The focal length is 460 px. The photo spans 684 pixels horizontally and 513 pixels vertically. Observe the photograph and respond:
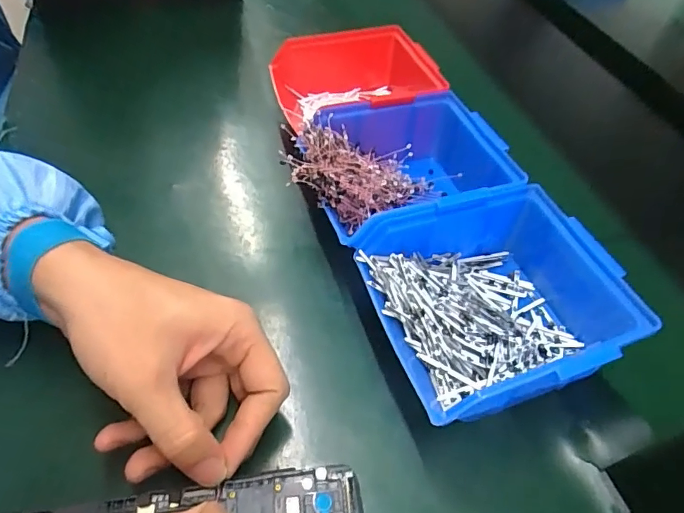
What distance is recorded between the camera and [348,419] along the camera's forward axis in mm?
274

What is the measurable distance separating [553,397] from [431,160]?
22.4cm

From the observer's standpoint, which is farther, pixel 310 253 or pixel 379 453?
pixel 310 253

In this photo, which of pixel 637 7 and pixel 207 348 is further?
pixel 637 7

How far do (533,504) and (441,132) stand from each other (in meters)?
0.285

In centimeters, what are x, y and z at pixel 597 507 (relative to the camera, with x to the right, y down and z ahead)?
(13.9, 13.6, 24.9)

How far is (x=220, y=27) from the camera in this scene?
0.598 meters

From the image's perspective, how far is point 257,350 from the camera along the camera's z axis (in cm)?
23.7

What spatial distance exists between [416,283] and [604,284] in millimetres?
109

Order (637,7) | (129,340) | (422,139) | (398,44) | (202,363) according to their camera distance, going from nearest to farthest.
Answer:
(129,340) → (202,363) → (422,139) → (398,44) → (637,7)

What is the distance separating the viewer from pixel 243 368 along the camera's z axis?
23.6cm

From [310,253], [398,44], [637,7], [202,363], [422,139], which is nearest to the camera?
[202,363]

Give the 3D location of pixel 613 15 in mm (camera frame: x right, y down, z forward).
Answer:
(783, -695, 1317)

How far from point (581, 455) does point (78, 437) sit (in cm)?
28.4

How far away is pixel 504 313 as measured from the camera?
0.312 meters

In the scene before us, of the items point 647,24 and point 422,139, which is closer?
point 422,139

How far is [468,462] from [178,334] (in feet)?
0.576

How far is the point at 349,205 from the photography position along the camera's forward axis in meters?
0.328

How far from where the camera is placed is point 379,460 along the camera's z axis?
257mm

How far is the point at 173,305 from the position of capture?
224mm

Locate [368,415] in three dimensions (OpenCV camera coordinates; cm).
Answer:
(1.6, 9.5, 27.5)

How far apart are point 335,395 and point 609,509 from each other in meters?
0.162

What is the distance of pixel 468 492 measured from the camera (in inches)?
10.01
